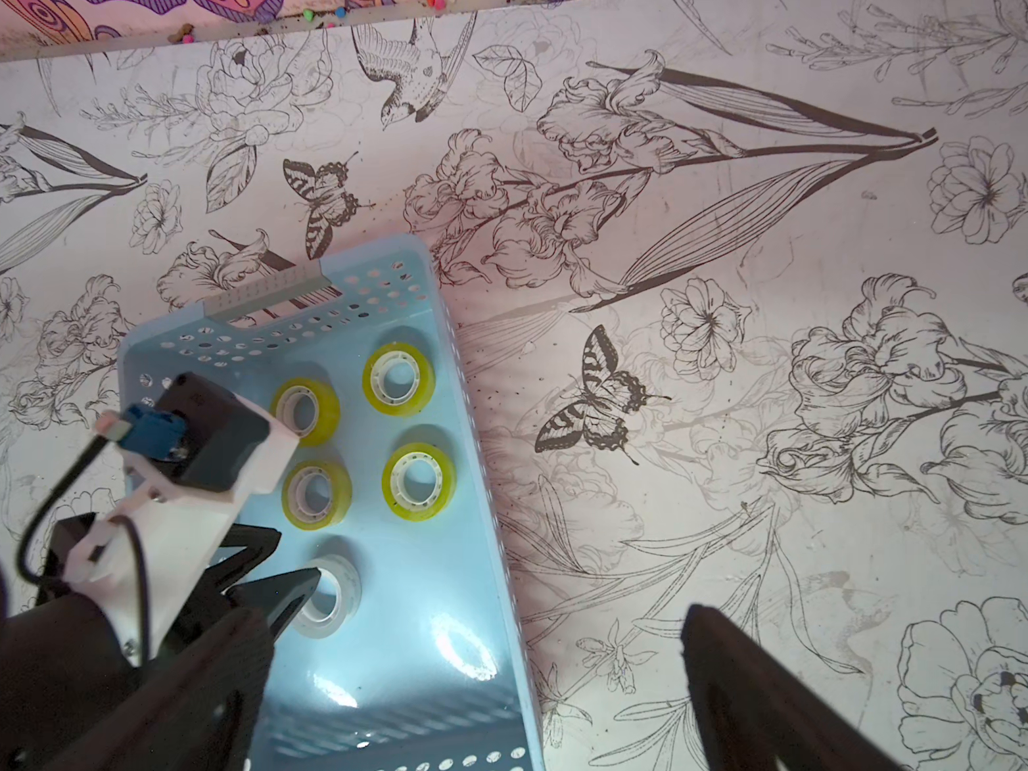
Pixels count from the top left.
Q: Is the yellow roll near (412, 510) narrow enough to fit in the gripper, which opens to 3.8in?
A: yep
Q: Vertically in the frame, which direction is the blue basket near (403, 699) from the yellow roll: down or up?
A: down
